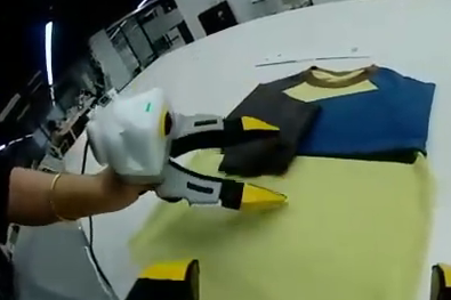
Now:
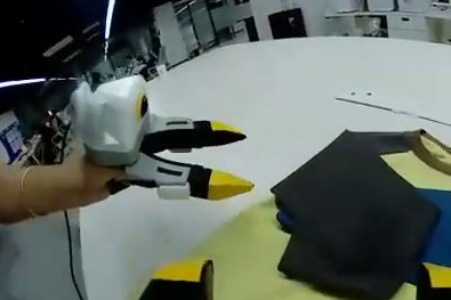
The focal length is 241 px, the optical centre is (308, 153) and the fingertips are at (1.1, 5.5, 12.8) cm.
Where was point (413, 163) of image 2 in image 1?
[306, 88]
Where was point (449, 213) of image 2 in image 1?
[332, 110]
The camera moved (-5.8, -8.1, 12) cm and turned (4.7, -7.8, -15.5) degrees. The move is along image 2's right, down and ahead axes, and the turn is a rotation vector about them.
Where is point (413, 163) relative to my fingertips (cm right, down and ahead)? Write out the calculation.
Match in image 1: (306, 88)
Lens distortion: too large to triangulate
Depth ≈ 28.6 cm
Right of the camera ≈ 13.3 cm
Down from the camera ≈ 1.2 cm
Offset = (right, down, depth) - fingertips = (13.3, 1.2, 28.6) - (1.1, 5.5, 12.8) = (12.2, -4.3, 15.8) cm
Would closing now pinch that exact spot? no
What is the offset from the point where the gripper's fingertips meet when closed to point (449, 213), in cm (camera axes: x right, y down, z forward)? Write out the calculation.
Match in image 1: (332, 110)
Lens distortion: too large to triangulate
Depth ≈ 21.4 cm
Right of the camera ≈ 14.5 cm
Down from the camera ≈ 6.2 cm
Offset = (right, down, depth) - fingertips = (14.5, 6.2, 21.4) - (1.1, 5.5, 12.8) = (13.4, 0.7, 8.6) cm
Would closing now pinch that exact spot? no
